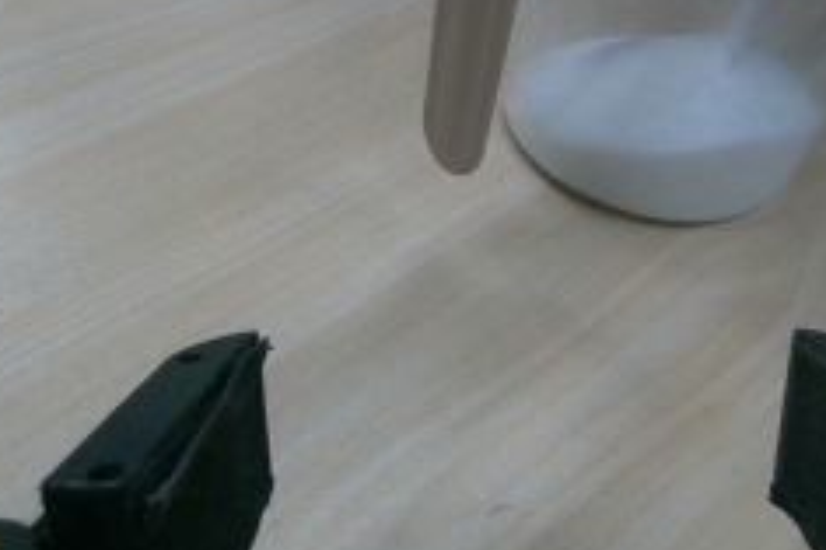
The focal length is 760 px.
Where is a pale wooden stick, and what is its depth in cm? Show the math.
Location: (474, 36)
Endpoints: (436, 26), (505, 40)
Size in the image = sqrt((505 - 436)^2 + (40 - 26)^2) = 70 px
Physical size: about 1.3 cm
Depth = focal length * physical size / size in the image = 760 * 1.3 / 70 = 14.1 cm
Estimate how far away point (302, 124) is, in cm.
19.1
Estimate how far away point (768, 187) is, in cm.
17.9
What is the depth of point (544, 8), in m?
0.158
